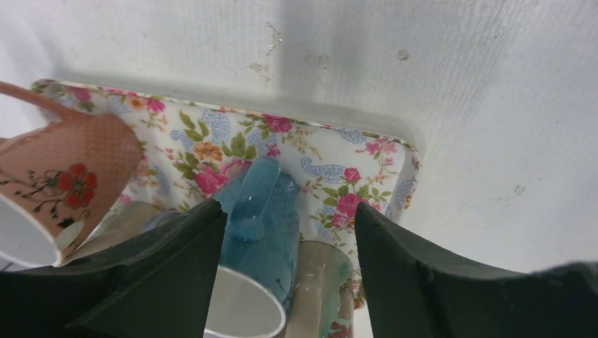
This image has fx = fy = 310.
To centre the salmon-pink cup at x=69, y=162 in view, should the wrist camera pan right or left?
Left
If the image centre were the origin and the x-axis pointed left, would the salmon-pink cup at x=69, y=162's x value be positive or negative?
Positive
